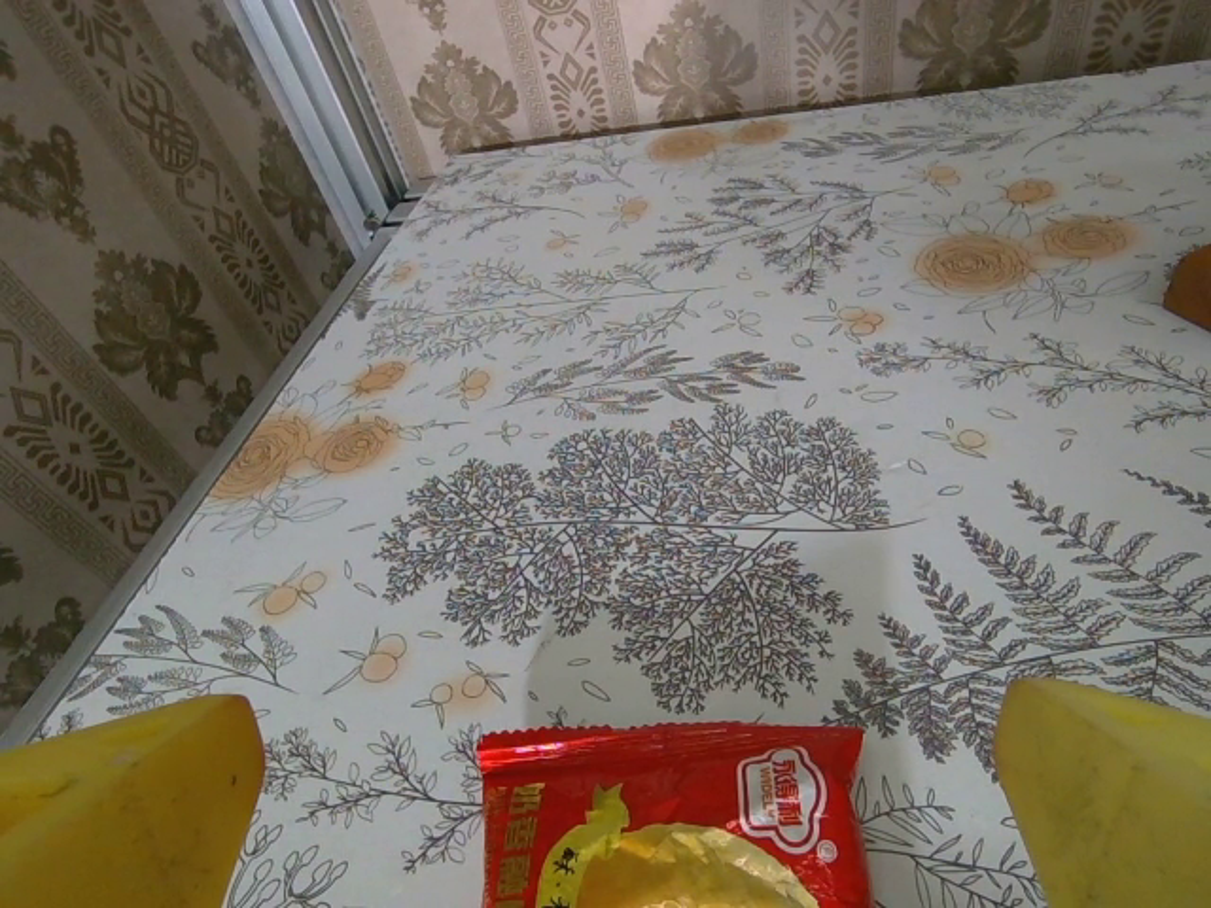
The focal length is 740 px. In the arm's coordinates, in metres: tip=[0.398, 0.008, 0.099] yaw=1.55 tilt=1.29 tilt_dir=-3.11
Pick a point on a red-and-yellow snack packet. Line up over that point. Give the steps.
Red-and-yellow snack packet: pixel (721, 814)
Spot straight below the gripper: (689, 885)
Offset right in the image: about 0.008 m
Offset up in the image: about 0.012 m
Image right, in the arm's axes = (cos(yaw), sin(yaw)) = (cos(1.55), sin(1.55)) = (0.021, 1.000)
Image up, in the arm's axes = (-sin(yaw), cos(yaw)) = (-1.000, 0.021)
Move = offset right * image right + offset up * image up = 0.008 * (0.021, 1.000) + 0.012 * (-1.000, 0.021) = (-0.012, 0.008) m
New position = tip + move = (0.398, 0.008) + (-0.012, 0.008) = (0.386, 0.016) m
Distance to move = sqrt((-0.012)^2 + 0.008^2) = 0.014 m
Lined up before moving (within 0.02 m)? 0.014 < 0.02, so yes
